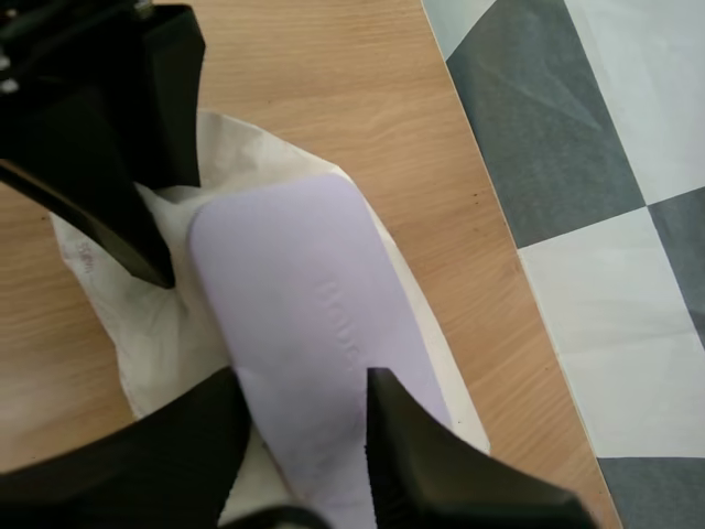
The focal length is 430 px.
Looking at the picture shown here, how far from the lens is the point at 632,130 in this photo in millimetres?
243

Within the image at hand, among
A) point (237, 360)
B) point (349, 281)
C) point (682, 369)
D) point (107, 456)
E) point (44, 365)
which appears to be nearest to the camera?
point (107, 456)

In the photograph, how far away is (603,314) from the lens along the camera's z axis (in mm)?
276

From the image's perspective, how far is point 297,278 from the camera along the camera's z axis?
12.2cm

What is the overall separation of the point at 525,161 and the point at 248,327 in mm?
242

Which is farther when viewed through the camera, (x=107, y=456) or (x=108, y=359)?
(x=108, y=359)

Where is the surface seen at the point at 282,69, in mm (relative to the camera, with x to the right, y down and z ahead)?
(-41, -112, 240)

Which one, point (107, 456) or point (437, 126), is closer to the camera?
point (107, 456)

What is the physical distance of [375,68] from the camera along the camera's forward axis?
0.273 metres

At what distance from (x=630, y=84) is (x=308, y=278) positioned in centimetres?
22.9

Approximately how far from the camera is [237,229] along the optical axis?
118 mm

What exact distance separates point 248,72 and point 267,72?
0.011 meters

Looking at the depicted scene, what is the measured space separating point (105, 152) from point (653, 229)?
27.7 cm

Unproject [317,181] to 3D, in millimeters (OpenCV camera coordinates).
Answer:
(-12, -29, 142)

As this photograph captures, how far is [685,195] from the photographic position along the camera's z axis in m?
0.233

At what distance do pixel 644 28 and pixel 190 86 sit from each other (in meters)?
0.242

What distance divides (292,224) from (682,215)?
0.752 feet

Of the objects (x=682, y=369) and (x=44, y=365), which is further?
(x=682, y=369)

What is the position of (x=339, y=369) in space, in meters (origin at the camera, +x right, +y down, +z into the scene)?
(-0.004, 0.029, 0.121)

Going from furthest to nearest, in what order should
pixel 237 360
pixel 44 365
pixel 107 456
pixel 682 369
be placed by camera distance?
pixel 682 369 > pixel 44 365 > pixel 237 360 > pixel 107 456

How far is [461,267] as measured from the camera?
0.898 feet

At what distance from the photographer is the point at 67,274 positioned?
0.566 ft

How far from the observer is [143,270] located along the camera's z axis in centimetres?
14.1
